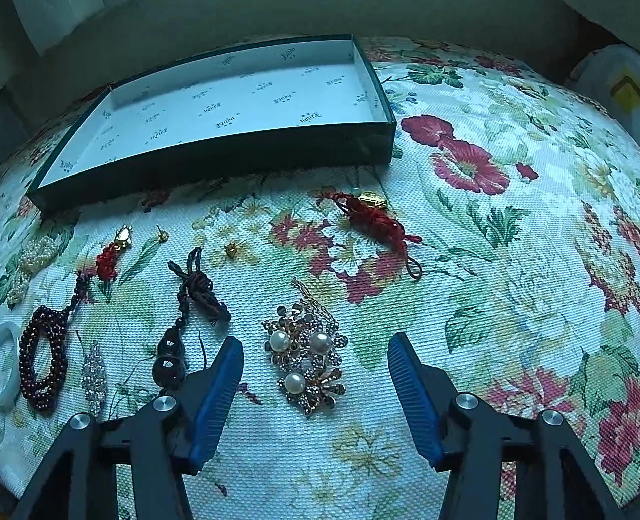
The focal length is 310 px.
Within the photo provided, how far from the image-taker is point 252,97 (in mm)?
273

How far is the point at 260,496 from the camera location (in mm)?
104

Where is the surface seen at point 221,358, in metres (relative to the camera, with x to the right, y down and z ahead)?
(-0.034, 0.034, 0.100)

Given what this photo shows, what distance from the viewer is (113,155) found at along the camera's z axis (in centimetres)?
24.9

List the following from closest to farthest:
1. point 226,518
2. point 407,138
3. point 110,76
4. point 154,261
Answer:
point 226,518, point 154,261, point 407,138, point 110,76

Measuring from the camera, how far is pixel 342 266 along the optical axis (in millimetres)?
165

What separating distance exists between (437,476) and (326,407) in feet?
0.200

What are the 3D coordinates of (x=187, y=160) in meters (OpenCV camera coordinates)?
(-0.091, -0.069, 0.191)

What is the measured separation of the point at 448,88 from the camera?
10.81 inches

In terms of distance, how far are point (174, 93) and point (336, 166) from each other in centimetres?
25.6

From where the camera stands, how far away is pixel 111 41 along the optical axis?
15.88 inches

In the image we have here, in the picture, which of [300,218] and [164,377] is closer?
[164,377]

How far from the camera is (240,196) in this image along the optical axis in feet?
0.652

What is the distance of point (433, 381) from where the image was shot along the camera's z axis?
0.280 ft

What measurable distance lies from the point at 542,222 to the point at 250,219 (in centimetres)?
19.7

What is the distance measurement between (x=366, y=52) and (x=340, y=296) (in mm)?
398

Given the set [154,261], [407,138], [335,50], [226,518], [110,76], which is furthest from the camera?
[110,76]

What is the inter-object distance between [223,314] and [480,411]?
0.120 meters

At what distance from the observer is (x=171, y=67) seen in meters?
0.299

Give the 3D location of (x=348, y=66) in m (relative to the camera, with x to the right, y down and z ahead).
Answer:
(0.034, -0.222, 0.302)

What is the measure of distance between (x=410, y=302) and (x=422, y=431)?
83 mm

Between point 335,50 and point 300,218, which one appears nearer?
point 300,218

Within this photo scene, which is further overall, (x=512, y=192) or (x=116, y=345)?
(x=512, y=192)
